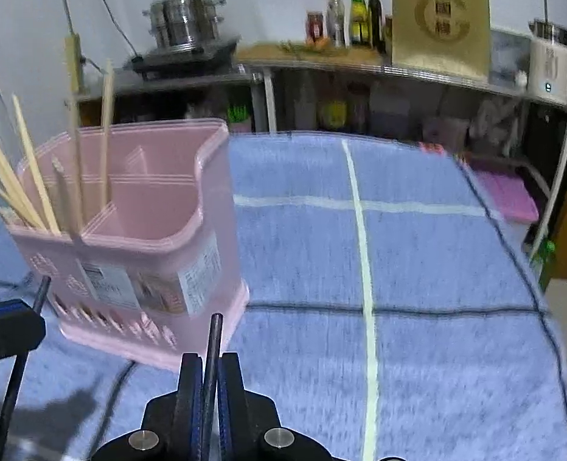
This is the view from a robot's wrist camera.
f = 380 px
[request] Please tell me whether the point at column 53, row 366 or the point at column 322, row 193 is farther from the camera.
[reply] point at column 322, row 193
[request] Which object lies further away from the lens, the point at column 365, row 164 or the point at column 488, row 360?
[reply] point at column 365, row 164
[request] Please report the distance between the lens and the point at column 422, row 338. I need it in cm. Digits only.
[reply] 25.6
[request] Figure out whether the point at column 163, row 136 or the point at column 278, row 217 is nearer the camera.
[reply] point at column 163, row 136
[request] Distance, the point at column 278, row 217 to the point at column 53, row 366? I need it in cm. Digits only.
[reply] 25.8
